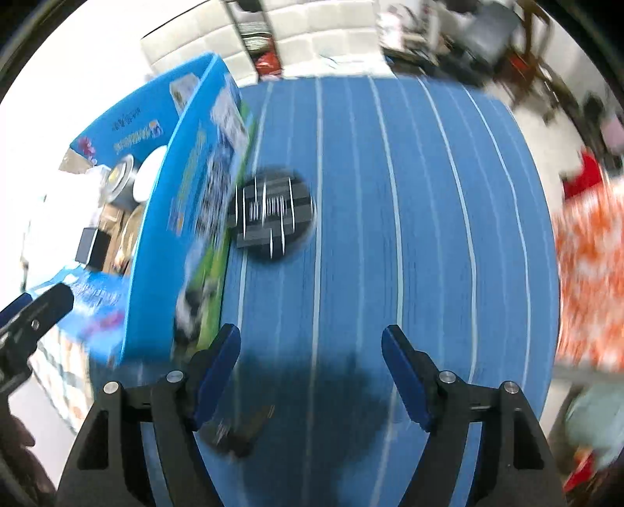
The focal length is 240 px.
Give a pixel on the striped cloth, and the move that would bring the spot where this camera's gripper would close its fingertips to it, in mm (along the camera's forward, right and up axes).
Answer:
(410, 234), offset (61, 84, 63)

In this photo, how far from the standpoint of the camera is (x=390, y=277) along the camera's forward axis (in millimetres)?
187

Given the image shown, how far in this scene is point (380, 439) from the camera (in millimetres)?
158

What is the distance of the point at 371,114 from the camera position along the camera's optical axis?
0.731 ft

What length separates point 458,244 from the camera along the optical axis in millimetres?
180

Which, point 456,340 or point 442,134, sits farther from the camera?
point 442,134

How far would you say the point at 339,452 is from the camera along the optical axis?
16.0cm

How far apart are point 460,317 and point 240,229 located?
19.9 centimetres

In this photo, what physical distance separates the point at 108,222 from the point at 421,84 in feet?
1.606

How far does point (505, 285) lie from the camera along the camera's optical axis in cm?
16.3

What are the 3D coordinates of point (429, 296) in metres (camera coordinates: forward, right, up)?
(0.177, 0.098, -0.025)

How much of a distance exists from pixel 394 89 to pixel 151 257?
1.016 ft

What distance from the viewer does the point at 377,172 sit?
0.680 ft

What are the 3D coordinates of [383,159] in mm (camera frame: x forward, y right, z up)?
(209, 72, 103)

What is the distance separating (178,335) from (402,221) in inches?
7.74

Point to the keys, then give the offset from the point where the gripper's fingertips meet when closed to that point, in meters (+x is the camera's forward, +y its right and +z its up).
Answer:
[242, 429], offset (0.049, -0.063, -0.116)

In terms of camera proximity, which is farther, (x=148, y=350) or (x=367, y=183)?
(x=367, y=183)

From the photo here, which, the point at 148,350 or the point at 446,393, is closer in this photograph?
the point at 446,393

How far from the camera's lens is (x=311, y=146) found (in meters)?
0.226
